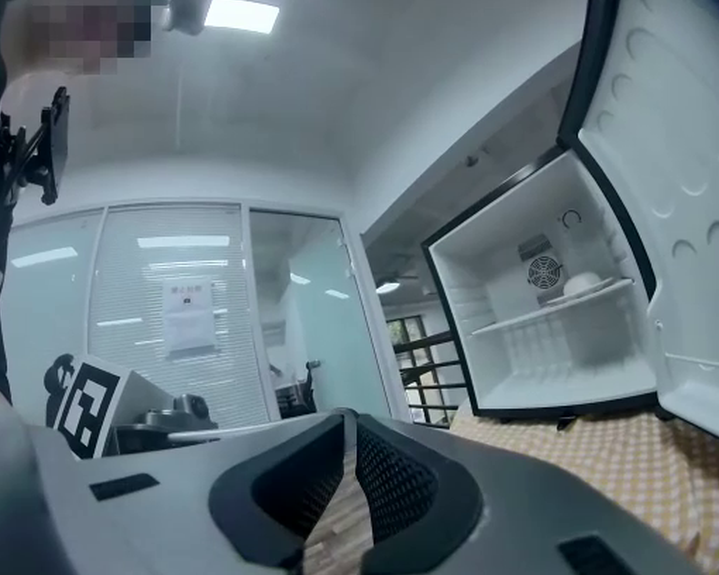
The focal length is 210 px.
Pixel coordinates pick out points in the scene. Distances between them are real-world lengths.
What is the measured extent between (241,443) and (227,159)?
227.5cm

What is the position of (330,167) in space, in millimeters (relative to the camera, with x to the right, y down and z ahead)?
(-309, -1357, 2249)

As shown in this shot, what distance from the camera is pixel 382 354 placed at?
1693 mm

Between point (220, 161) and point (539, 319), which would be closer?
point (539, 319)

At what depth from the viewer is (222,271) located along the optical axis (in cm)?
132.1

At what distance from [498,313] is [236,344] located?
139.0 cm

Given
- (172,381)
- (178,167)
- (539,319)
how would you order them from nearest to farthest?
1. (539,319)
2. (172,381)
3. (178,167)

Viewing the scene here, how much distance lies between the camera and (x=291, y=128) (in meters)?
2.123

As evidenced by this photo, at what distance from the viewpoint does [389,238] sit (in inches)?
137.01

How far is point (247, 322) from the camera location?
129.9 centimetres

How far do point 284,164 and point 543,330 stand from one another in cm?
232.1

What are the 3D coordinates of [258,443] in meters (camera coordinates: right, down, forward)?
(-0.039, 0.061, 0.065)

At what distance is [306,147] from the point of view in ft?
7.170

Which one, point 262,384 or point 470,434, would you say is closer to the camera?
point 470,434

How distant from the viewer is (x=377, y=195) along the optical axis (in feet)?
6.419

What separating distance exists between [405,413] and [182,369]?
5.400 feet

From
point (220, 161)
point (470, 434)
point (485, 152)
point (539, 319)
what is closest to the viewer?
point (470, 434)

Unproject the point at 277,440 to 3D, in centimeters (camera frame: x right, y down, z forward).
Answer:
(-3.3, 6.1, 6.9)

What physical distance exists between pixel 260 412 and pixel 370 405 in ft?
2.922

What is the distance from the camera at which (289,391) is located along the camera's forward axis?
1.683 m

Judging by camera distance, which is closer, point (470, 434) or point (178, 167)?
point (470, 434)

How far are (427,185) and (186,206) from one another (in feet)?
6.238

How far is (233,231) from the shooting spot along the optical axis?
1.468 metres
